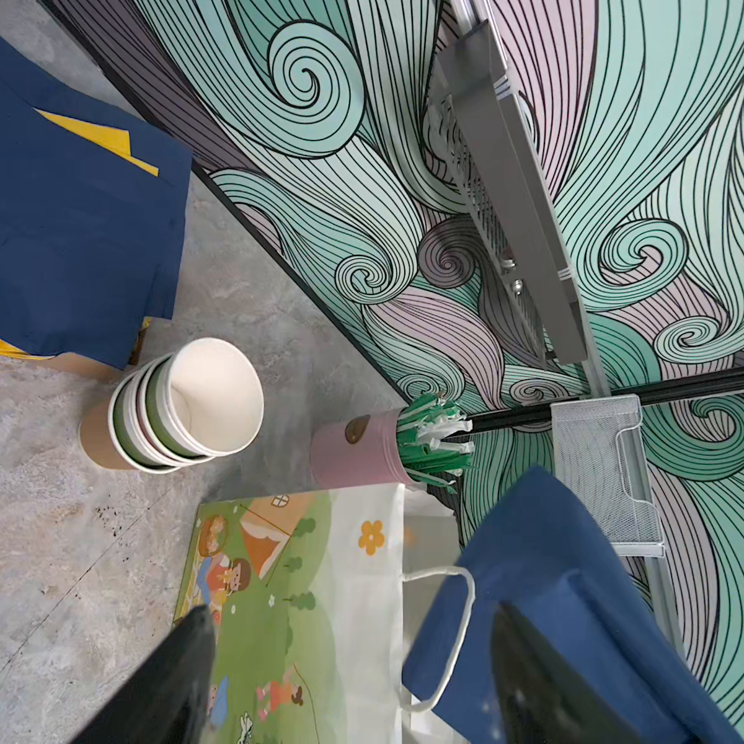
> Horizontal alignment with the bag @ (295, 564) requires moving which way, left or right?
Left, as far as I can tell.
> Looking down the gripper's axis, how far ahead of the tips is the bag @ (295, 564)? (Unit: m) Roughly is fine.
0.20 m forward.
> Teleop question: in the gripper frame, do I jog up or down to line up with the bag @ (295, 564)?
Shift down.
